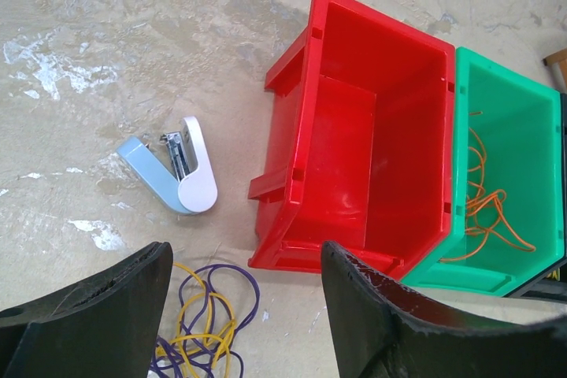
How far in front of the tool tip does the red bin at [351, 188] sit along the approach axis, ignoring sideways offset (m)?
around 0.118m
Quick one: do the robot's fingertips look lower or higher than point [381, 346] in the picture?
higher
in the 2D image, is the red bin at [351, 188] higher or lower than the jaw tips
higher
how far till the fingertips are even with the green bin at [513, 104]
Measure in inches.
around 6.9in
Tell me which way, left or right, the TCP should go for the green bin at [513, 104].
right
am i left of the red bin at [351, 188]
yes
